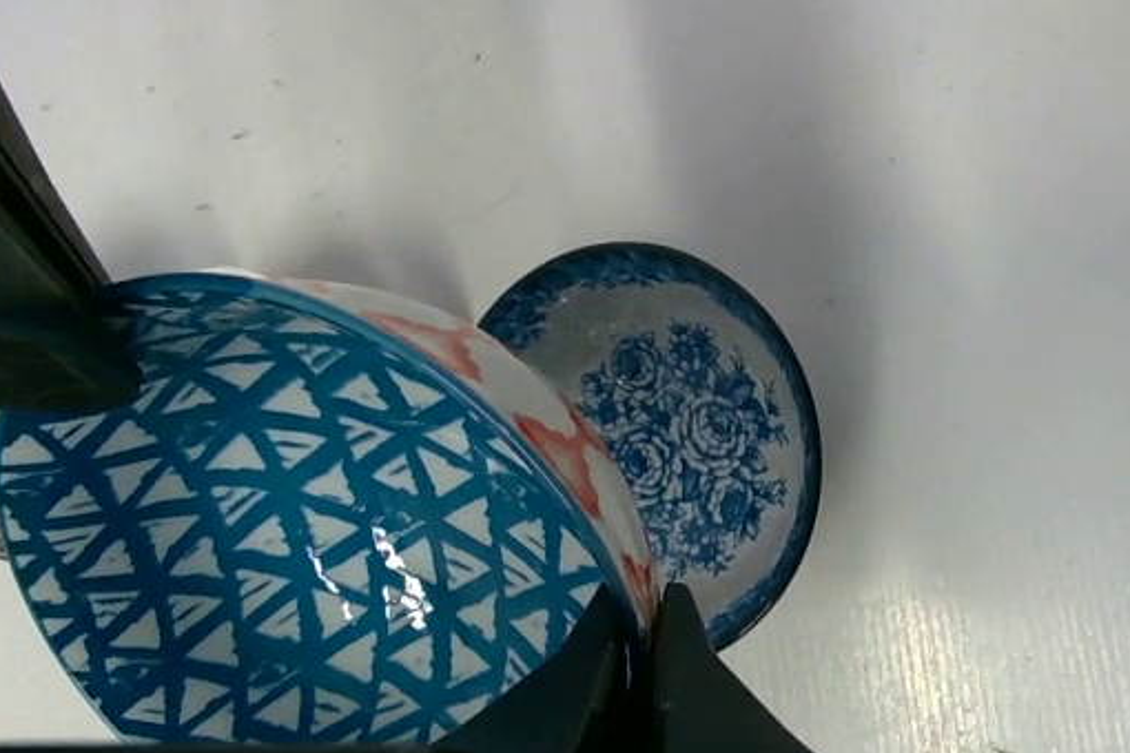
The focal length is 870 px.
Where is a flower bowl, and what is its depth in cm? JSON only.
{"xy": [701, 441], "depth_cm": 27.8}
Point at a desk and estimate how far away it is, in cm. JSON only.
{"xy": [1040, 295], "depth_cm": 24.4}
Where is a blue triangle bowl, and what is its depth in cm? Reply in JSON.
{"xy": [286, 519], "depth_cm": 17.3}
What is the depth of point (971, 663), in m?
0.261
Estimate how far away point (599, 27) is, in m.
0.292
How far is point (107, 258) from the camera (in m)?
0.401
